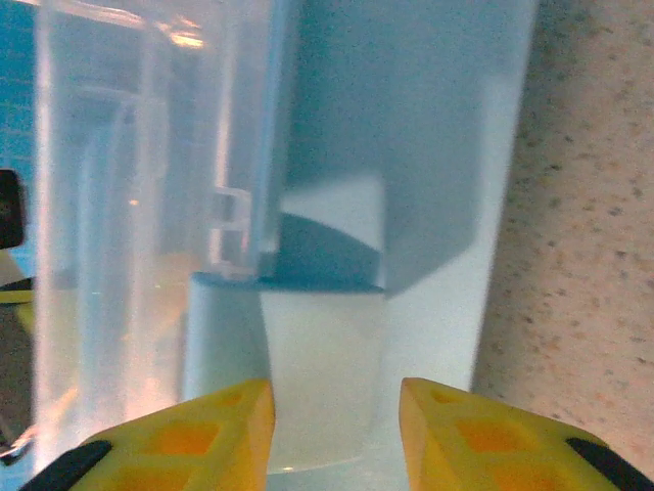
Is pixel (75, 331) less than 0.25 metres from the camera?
yes
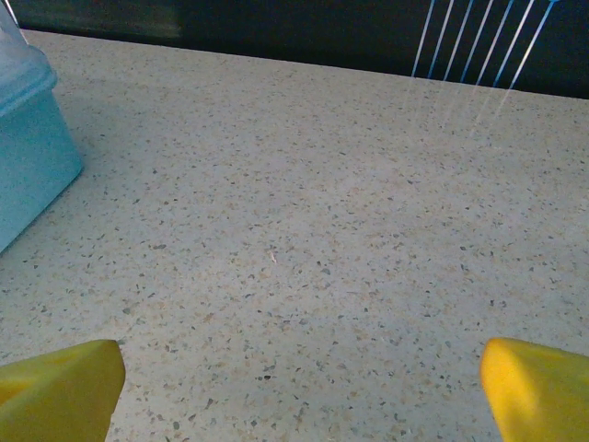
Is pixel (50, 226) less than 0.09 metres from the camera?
no
